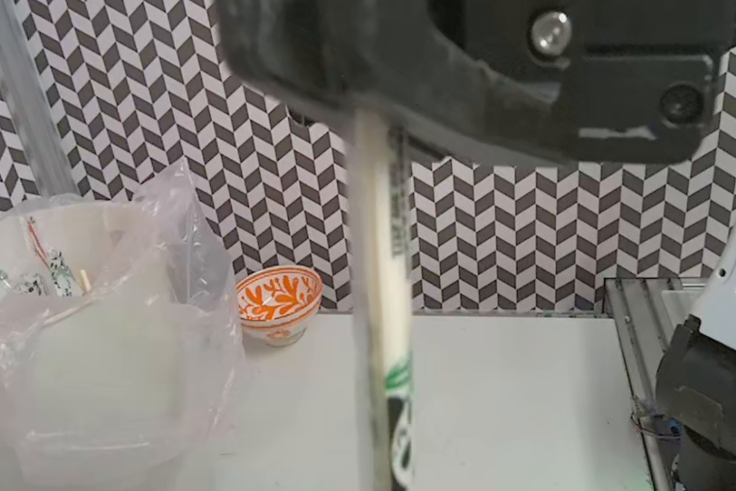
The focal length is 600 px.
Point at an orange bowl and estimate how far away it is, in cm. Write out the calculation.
Pixel: (279, 296)
Edges: (279, 265), (279, 345)
Apparent size = 345 − 265 = 80 px
True size ≈ 9.1 cm
Depth = focal length × true size / apparent size = 600 × 9.1 / 80 = 68.2 cm
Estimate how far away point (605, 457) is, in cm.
53.1
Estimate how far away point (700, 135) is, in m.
0.117
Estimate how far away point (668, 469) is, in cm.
50.0
